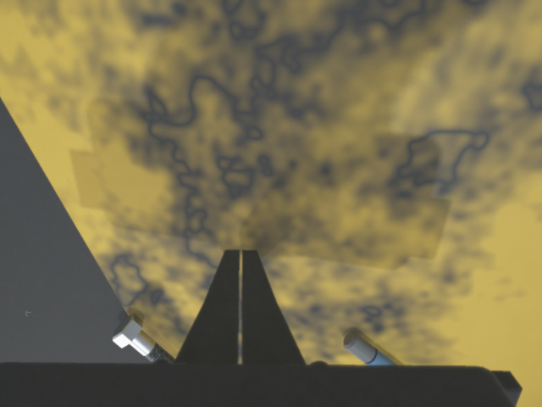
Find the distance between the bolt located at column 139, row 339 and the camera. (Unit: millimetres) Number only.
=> 183
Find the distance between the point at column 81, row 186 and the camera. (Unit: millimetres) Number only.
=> 157
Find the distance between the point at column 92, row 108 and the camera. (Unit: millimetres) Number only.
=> 141
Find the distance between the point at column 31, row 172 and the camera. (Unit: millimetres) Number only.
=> 158
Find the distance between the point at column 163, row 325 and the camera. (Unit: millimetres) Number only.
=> 189
